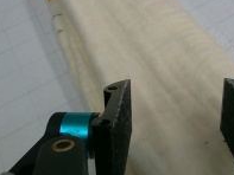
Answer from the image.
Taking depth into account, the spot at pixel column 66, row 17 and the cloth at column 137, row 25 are 2.0 in apart.
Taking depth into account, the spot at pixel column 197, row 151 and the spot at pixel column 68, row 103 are 3.1 in apart.
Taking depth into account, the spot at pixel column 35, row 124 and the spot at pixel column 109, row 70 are 1.9 in apart.
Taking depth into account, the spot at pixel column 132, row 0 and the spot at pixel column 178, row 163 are 4.6 in apart.
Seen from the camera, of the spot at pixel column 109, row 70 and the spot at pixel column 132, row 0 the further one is the spot at pixel column 132, row 0.
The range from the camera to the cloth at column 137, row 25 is 6.3 in.
